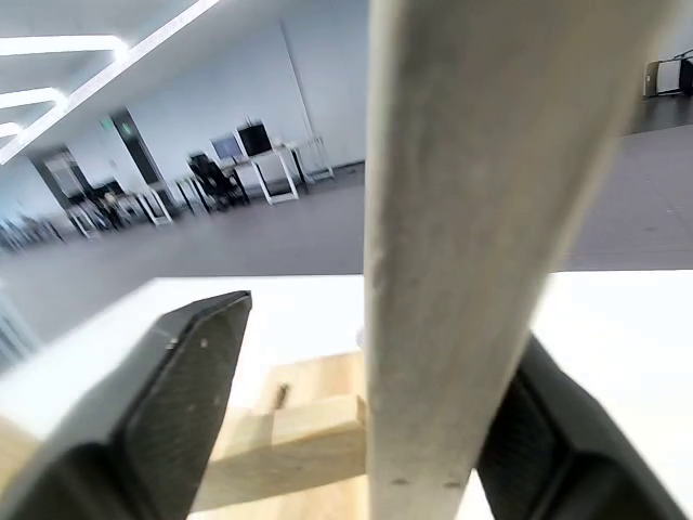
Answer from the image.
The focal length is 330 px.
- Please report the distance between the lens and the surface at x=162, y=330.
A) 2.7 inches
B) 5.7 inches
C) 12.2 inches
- A) 2.7 inches
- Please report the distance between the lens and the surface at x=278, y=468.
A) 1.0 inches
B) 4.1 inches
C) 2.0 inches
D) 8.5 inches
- B) 4.1 inches
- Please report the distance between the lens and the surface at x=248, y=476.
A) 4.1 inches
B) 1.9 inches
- A) 4.1 inches
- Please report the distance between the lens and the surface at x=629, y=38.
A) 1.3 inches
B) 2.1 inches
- A) 1.3 inches
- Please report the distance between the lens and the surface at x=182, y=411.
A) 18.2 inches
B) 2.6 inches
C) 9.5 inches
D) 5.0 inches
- B) 2.6 inches
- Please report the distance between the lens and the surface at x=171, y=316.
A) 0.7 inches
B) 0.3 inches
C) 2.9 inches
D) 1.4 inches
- C) 2.9 inches
